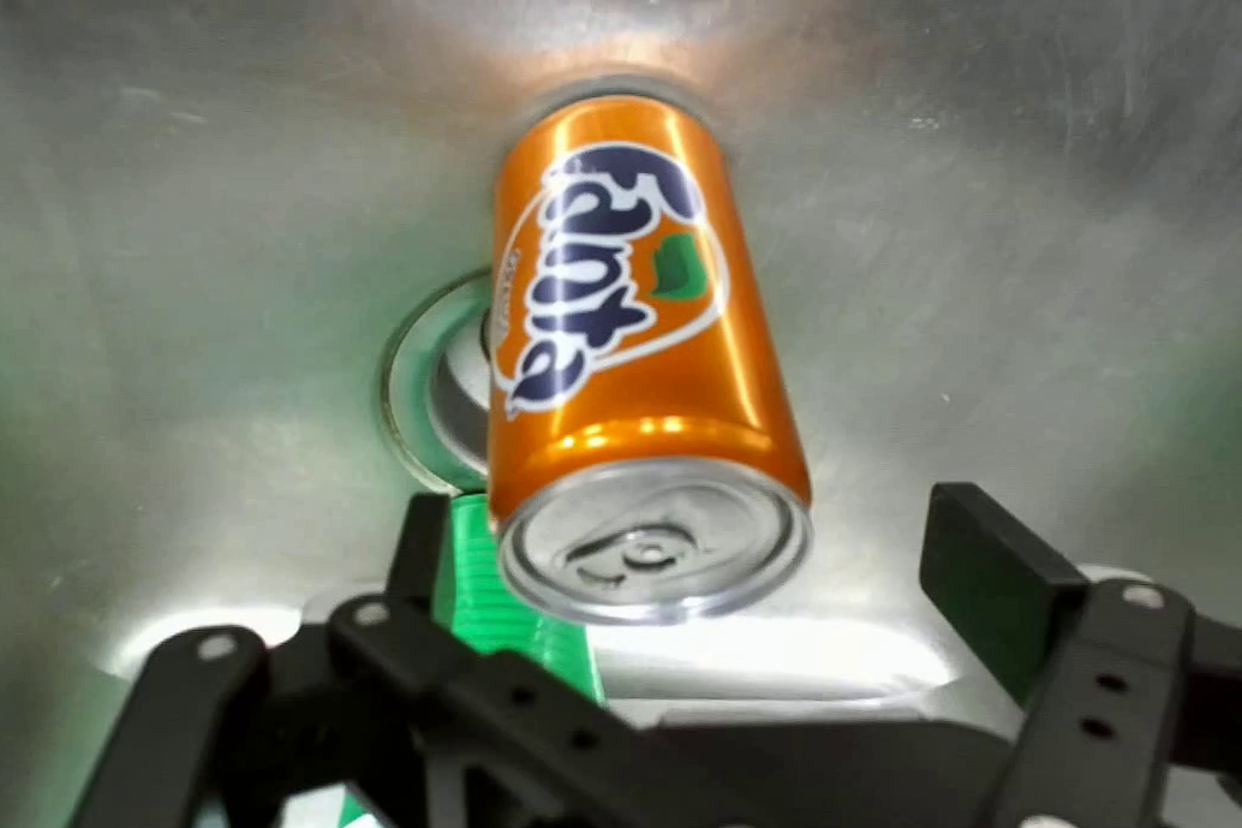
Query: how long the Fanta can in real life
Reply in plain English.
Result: Measured end to end, the Fanta can is approximately 114 mm.
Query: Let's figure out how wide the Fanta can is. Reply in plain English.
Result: For the Fanta can, the width is 52 mm.
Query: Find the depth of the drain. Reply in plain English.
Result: In this image, the depth of the drain is roughly 281 mm.
